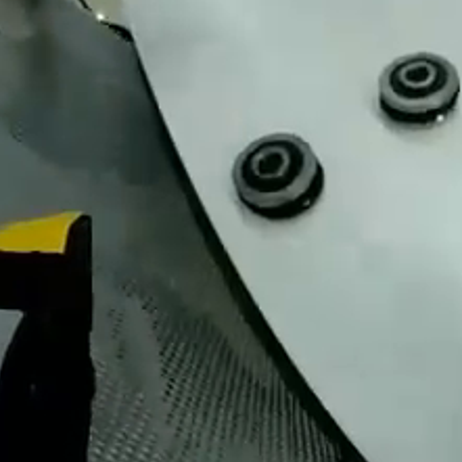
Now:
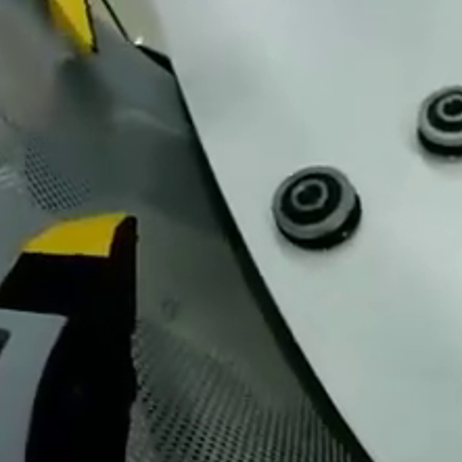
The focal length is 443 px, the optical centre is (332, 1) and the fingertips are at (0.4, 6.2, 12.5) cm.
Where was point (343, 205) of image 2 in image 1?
[305, 173]
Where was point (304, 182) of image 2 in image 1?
[264, 150]
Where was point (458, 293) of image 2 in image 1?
[427, 266]
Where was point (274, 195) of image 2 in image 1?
[235, 163]
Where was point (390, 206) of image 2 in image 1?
[353, 173]
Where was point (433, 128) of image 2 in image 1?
[396, 94]
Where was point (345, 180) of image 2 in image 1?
[307, 148]
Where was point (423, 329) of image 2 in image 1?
[392, 306]
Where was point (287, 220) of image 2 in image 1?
[248, 188]
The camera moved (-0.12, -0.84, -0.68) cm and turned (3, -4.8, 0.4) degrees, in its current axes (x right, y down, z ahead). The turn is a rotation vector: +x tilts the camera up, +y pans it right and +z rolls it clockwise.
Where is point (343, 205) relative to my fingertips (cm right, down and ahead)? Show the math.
Match in image 1: (305, 173)
Lens distortion: too large to triangulate
Estimated depth ≈ 19.4 cm
Right of the camera ≈ 0.6 cm
Down from the camera ≈ 9.7 cm
From the fingertips = (right, down, depth) - fingertips = (0.6, 9.7, 19.4) - (0.4, 6.2, 12.5) = (0.2, 3.5, 6.9) cm
If I closed now, would that point be between the fingertips? no
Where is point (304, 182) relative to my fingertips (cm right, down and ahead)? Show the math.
Match in image 1: (264, 150)
Lens distortion: too large to triangulate
Estimated depth ≈ 21.0 cm
Right of the camera ≈ -1.4 cm
Down from the camera ≈ 9.1 cm
From the fingertips = (right, down, depth) - fingertips = (-1.4, 9.1, 21.0) - (0.4, 6.2, 12.5) = (-1.8, 2.9, 8.5) cm
If I closed now, would that point be between the fingertips? no
